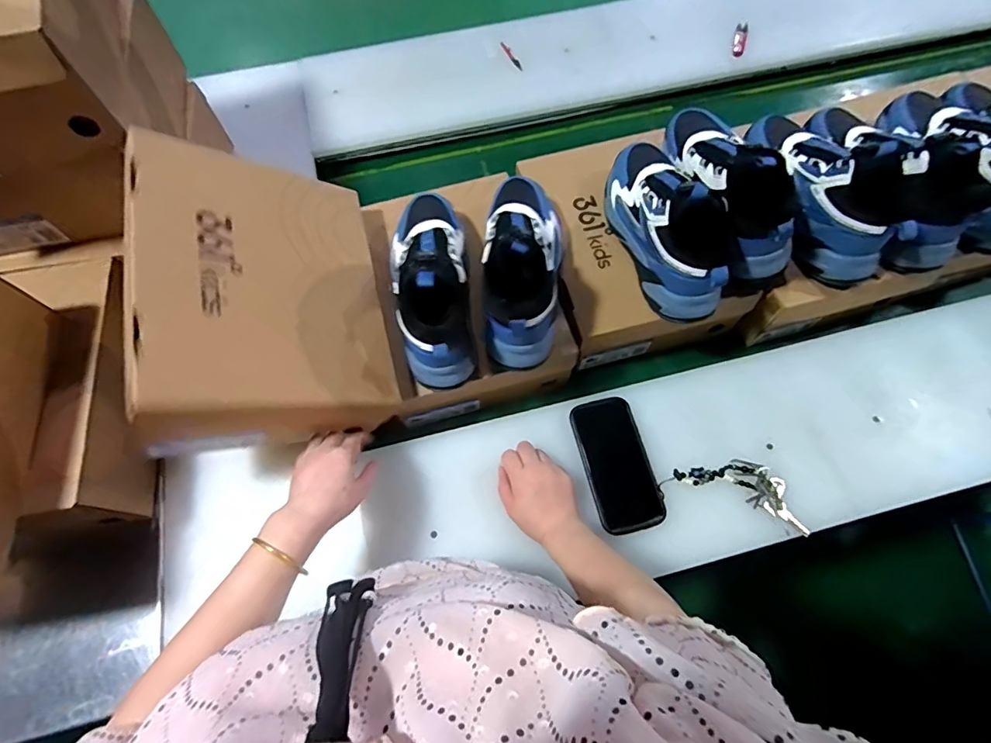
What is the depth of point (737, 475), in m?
0.616
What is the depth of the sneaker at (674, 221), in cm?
61.8
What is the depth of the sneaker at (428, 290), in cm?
58.3
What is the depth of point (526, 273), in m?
0.548
